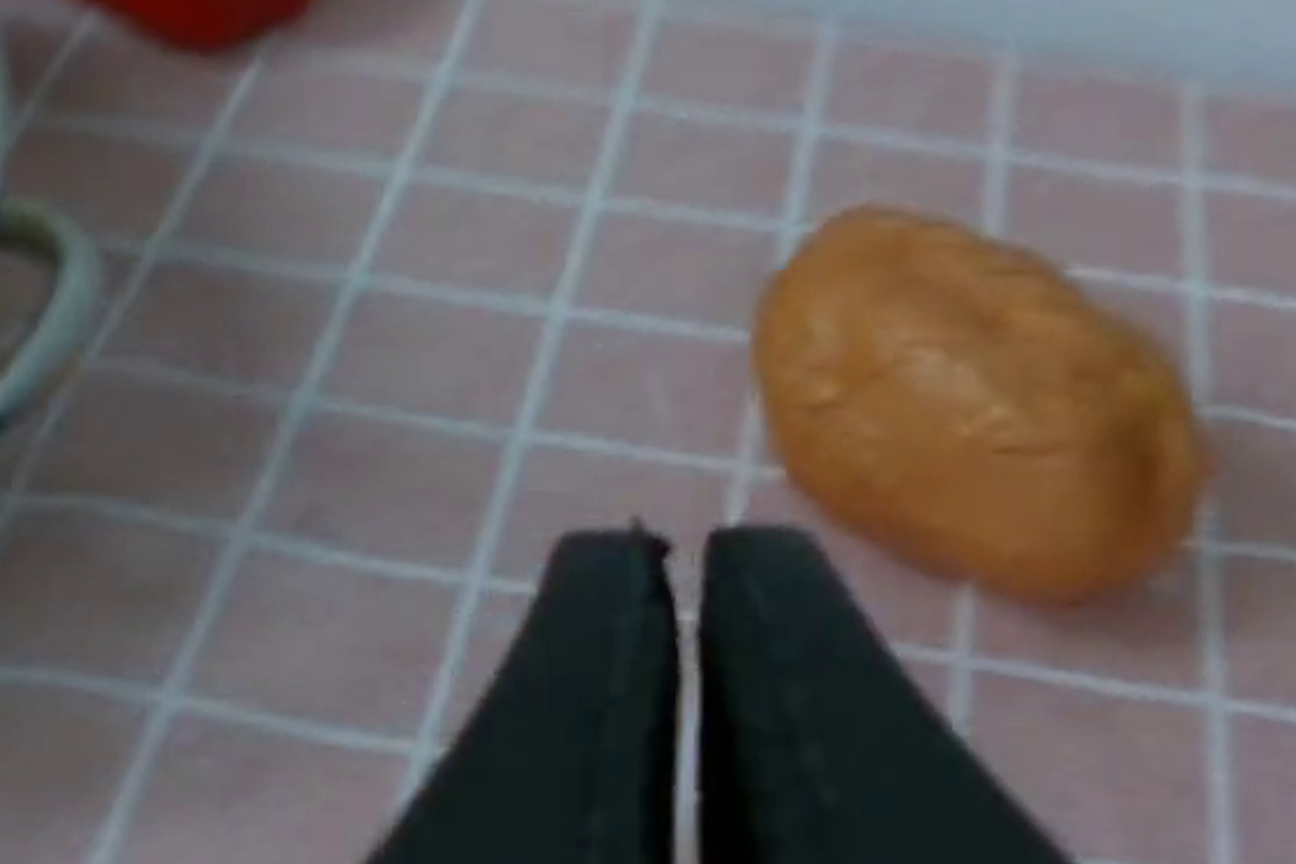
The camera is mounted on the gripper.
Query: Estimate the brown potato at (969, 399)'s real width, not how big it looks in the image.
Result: 5.8 cm
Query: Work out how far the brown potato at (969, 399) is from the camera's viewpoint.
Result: 35.1 cm
